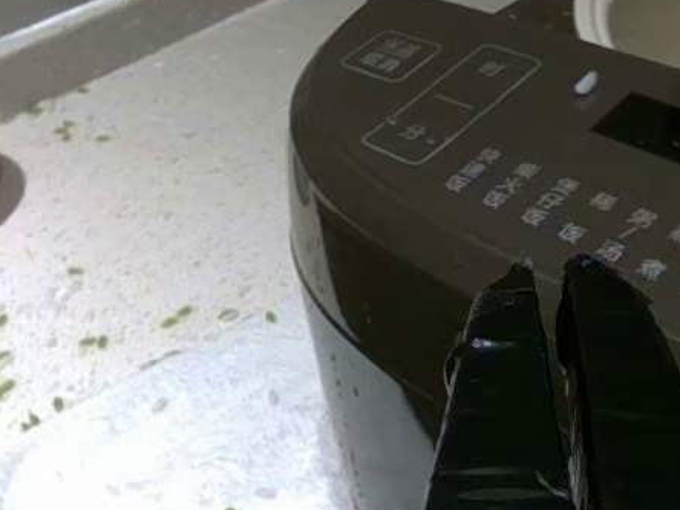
Query: Depth check: which is nearer the camera, the spot at pixel column 187, row 432 or the spot at pixel column 588, row 65?
Result: the spot at pixel column 588, row 65
Query: Compute the depth of the spot at pixel column 205, row 438 in camera coordinates.
Result: 0.415 metres
Query: Identify whichever of the spot at pixel column 160, row 287 and the spot at pixel column 403, row 187 lies farther from the camera.
Result: the spot at pixel column 160, row 287
Query: does the spot at pixel column 601, row 215 sit further than 0.38 metres away from the lens
Yes or no?
Result: no
